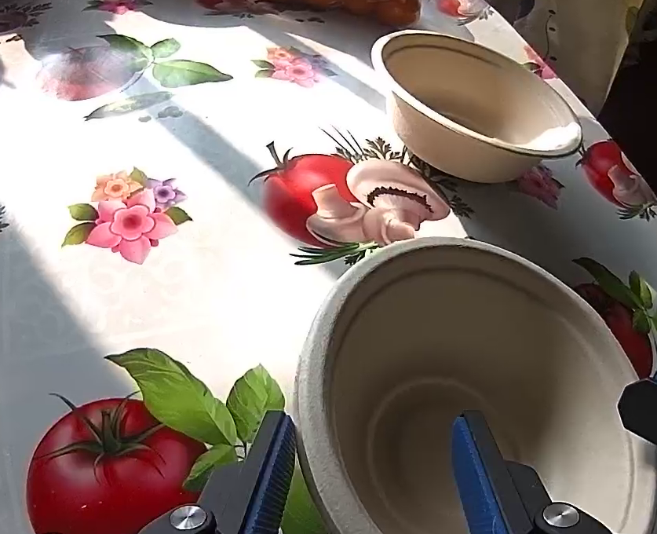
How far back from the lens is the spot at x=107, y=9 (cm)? 33
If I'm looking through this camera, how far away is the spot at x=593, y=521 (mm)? 68
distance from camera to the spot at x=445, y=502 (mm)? 148
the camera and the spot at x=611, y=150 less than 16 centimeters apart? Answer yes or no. No
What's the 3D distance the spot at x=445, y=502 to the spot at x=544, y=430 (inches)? 2
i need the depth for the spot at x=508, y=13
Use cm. 67
